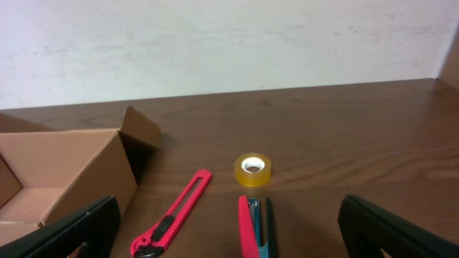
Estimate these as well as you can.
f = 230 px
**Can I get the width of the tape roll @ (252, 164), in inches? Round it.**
Close to 2 inches.

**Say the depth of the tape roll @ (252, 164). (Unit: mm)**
Close to 357 millimetres.

